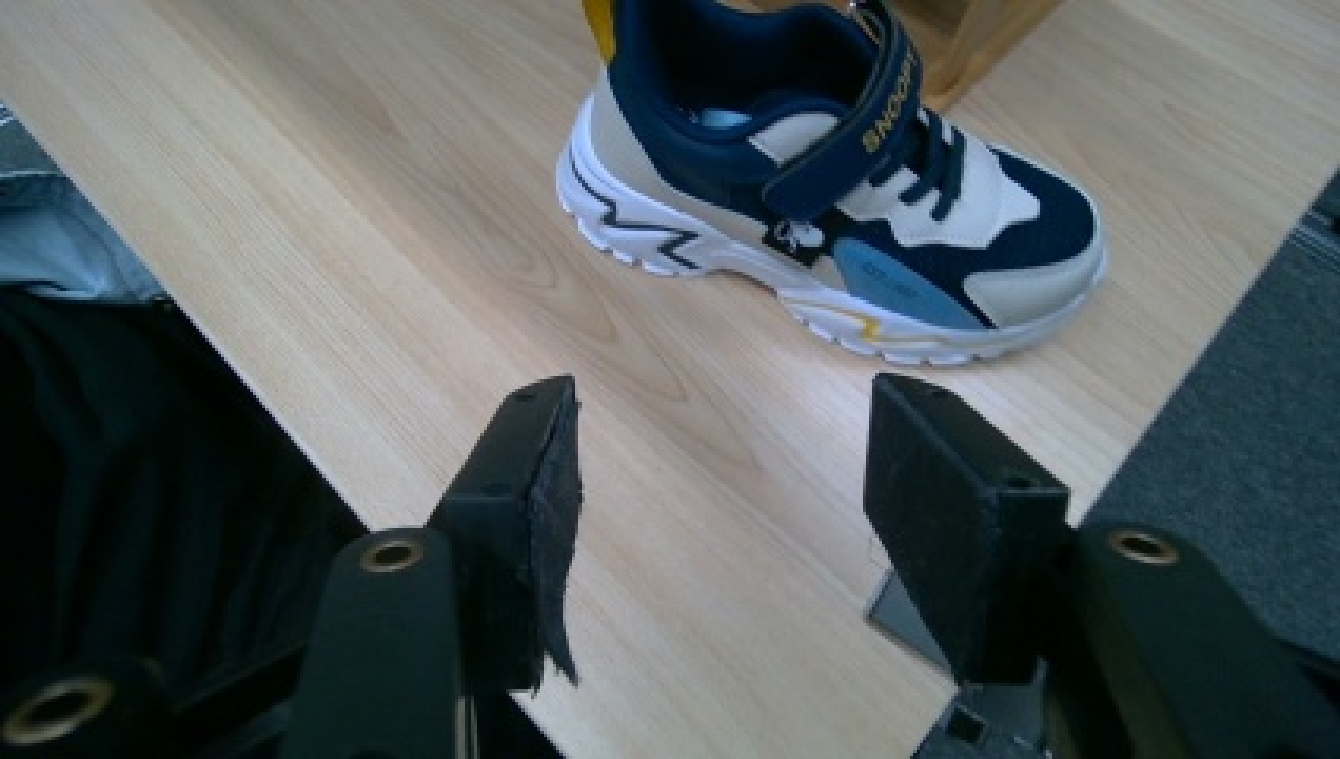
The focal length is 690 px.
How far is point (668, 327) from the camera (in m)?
0.29
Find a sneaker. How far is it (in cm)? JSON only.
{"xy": [760, 162], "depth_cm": 22.5}
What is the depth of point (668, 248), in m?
0.28
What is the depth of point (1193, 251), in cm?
30.9
